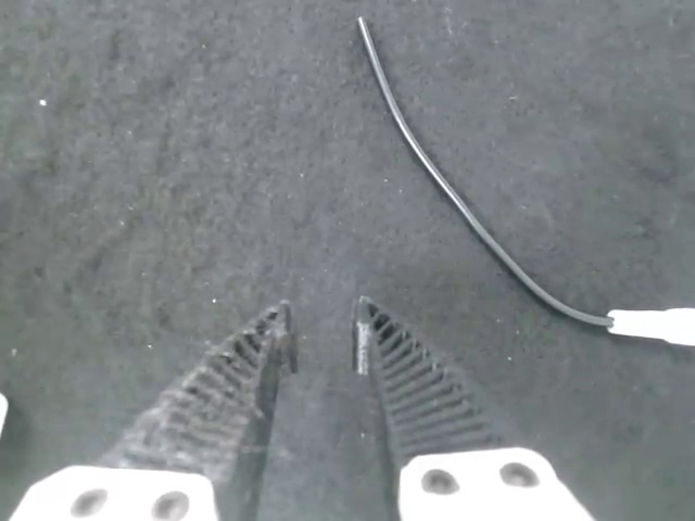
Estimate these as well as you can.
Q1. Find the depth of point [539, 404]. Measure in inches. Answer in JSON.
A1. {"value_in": 6.0}

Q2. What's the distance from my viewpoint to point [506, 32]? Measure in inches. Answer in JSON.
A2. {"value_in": 6.2}

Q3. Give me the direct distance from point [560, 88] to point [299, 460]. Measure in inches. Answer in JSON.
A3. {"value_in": 5.6}

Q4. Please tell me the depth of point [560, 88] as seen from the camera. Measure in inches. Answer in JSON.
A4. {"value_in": 6.2}

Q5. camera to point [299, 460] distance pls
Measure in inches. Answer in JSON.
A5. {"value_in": 6.0}

